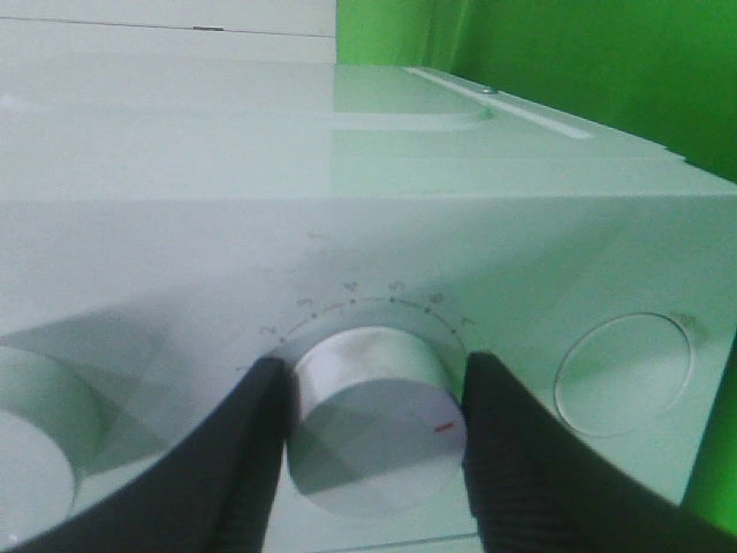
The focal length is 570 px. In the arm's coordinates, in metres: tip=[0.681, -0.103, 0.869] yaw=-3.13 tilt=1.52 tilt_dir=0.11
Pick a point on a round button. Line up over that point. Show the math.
Round button: pixel (627, 370)
Where the gripper would land: (370, 405)
Gap right in the image ≈ -0.007 m, ignoring height (the point only appears right of the landing spot because of the viewpoint)
Gap up in the image ≈ 0.002 m
Image right, in the arm's axes = (cos(yaw), sin(yaw)) = (cos(-3.13), sin(-3.13)) = (-1.000, -0.012)
Image up, in the arm's axes = (-sin(yaw), cos(yaw)) = (0.012, -1.000)
Move = gap right · image right + gap up · image up = -0.007 · (-1.000, -0.012) + 0.002 · (0.012, -1.000) = (0.007, -0.002) m
Target = tip + move = (0.681, -0.103) + (0.007, -0.002) = (0.688, -0.105) m
Length of the move = √(0.007² + (-0.002)²) = 0.007 m
Lined up before moving (within 0.02 m)? 0.007 < 0.02, so yes
